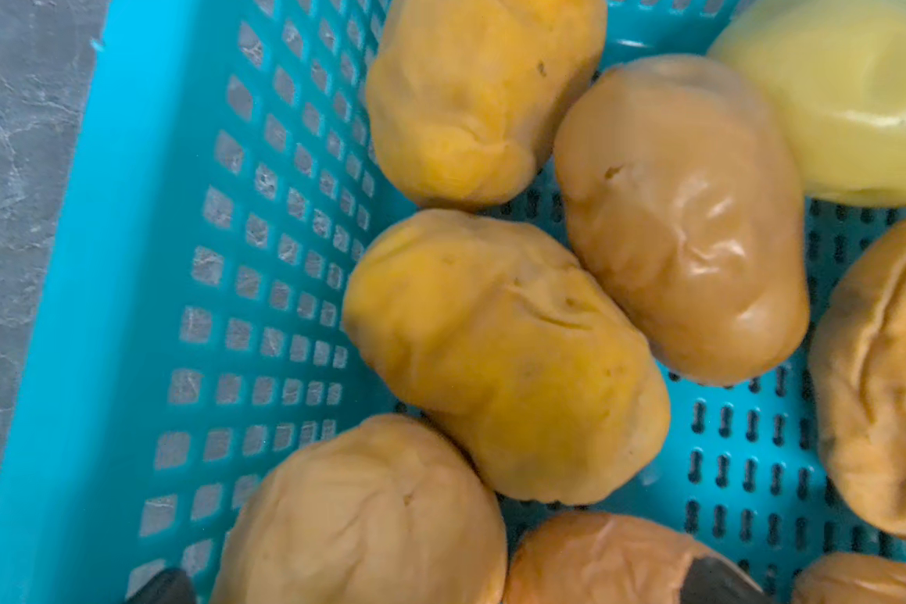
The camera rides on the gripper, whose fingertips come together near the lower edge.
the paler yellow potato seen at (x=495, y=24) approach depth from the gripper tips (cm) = 8.9
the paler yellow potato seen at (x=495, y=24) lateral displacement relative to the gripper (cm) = right by 1.7
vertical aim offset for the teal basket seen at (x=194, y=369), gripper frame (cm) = up by 3.0
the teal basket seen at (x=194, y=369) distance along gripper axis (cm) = 2.4
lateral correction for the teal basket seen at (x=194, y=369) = left
